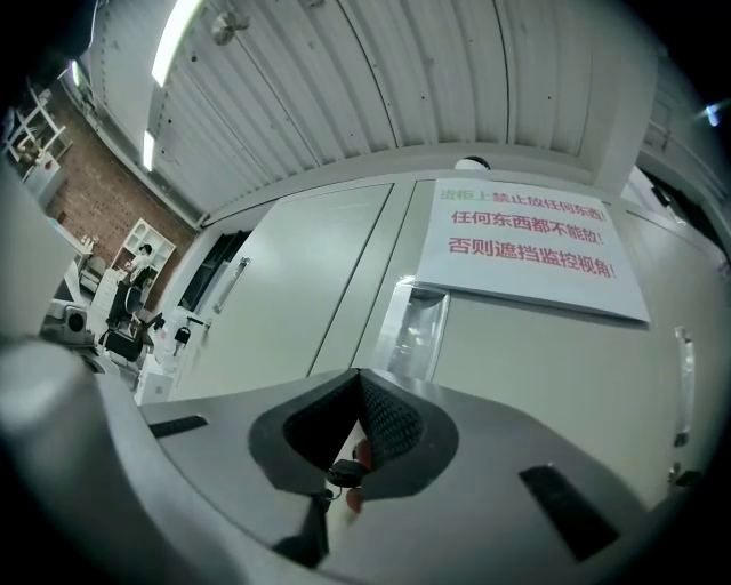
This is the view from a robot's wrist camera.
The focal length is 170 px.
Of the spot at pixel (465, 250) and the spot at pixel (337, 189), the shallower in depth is the spot at pixel (465, 250).
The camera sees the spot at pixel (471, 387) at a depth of 0.09 m.
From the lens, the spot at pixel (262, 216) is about 1.98 m away.
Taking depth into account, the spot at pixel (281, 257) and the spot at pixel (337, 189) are 0.15 m apart.
